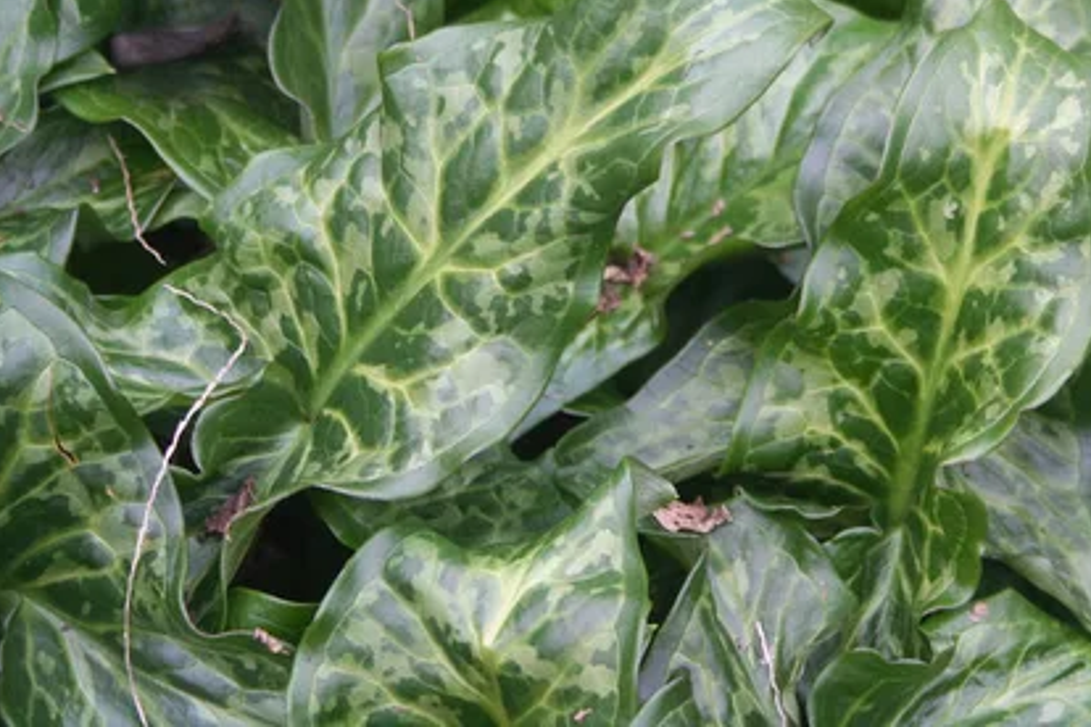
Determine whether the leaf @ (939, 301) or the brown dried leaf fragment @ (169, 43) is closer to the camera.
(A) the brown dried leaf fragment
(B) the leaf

(B)

